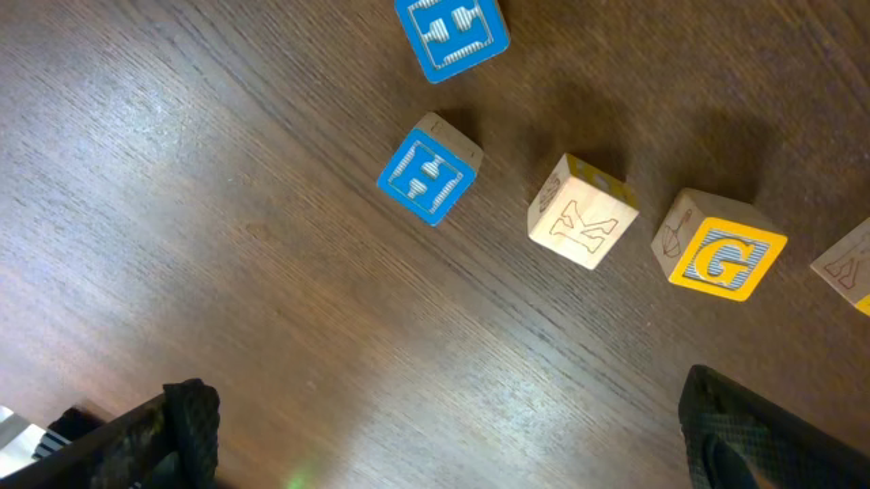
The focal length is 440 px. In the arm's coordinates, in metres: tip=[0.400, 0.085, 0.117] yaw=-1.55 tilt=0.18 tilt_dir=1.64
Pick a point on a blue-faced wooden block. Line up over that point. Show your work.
Blue-faced wooden block: pixel (430, 174)
Going straight down, the gripper lands at: (484, 199)
Offset right in the image ≈ -0.020 m
Offset up in the image ≈ 0.020 m
Image right, in the arm's axes = (cos(yaw), sin(yaw)) = (cos(-1.55), sin(-1.55)) = (0.021, -1.000)
Image up, in the arm's axes = (-sin(yaw), cos(yaw)) = (1.000, 0.021)
Move = offset right * image right + offset up * image up = -0.020 * (0.021, -1.000) + 0.020 * (1.000, 0.021) = (0.020, 0.020) m
New position = tip + move = (0.400, 0.085) + (0.020, 0.020) = (0.420, 0.105) m
Distance to move = sqrt(0.020^2 + 0.020^2) = 0.028 m
Already lined up (within 0.02 m)? 0.028 >= 0.02, so no
